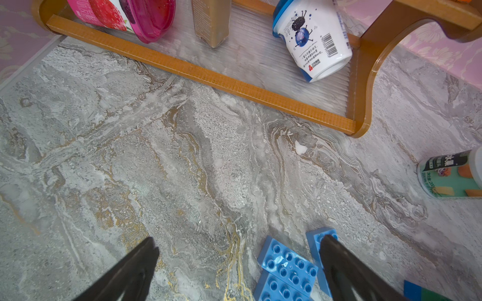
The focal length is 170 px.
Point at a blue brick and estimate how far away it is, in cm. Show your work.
Location: (278, 259)
Endpoints: (262, 249), (314, 282)
Apparent span = √((314 - 262)² + (282 - 249)²) = 62 px
Actual span ≈ 6.8 cm
Depth = focal length · actual span / apparent span = 170 · 6.8 / 62 = 18.6 cm
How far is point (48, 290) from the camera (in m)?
0.170
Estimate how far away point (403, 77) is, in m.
0.338
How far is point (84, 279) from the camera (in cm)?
17.7
